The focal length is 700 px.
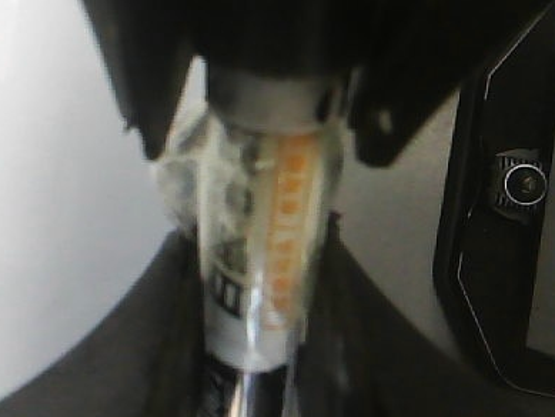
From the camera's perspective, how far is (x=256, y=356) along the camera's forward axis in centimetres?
11.2

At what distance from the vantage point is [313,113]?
8.8 cm

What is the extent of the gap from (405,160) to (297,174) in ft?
3.117

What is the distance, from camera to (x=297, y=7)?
77mm

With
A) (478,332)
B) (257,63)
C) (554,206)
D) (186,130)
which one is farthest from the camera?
(478,332)

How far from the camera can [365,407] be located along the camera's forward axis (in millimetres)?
80

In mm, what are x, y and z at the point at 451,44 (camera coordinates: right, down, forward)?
(16, -15, 64)

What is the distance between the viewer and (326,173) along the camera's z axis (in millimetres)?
98

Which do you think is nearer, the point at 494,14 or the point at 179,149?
the point at 494,14

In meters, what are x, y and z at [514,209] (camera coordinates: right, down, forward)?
(0.286, 0.000, 0.865)

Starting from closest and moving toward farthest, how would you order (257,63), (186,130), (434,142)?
(257,63) < (186,130) < (434,142)

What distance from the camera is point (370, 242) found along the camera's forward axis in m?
1.035

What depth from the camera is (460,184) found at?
3.178ft

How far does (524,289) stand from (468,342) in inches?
5.55

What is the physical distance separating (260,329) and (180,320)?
1.9 centimetres

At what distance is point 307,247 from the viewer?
10.4 centimetres

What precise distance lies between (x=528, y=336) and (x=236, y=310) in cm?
79.8

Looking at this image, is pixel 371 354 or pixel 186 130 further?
pixel 186 130

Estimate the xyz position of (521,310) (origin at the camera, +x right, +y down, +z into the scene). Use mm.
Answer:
(292, 120, 874)

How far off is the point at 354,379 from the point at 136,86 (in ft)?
0.138

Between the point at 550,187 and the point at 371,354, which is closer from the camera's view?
the point at 371,354

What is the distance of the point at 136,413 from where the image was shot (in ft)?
0.228
